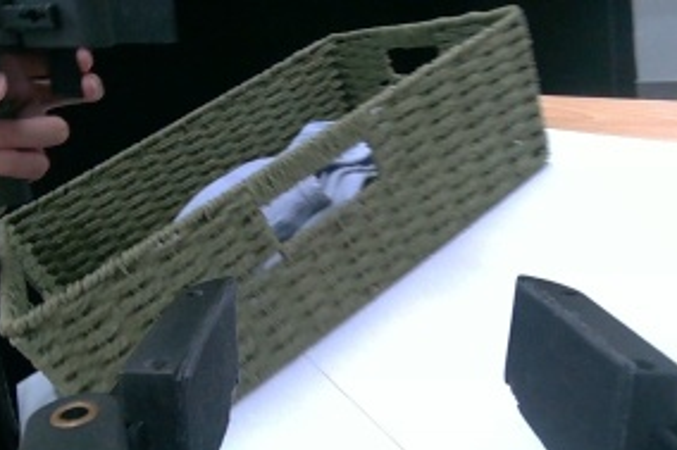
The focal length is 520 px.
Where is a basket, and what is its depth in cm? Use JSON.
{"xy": [370, 241], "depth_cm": 34.2}
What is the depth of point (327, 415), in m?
0.29
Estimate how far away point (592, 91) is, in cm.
124.8
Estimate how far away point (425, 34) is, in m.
0.43
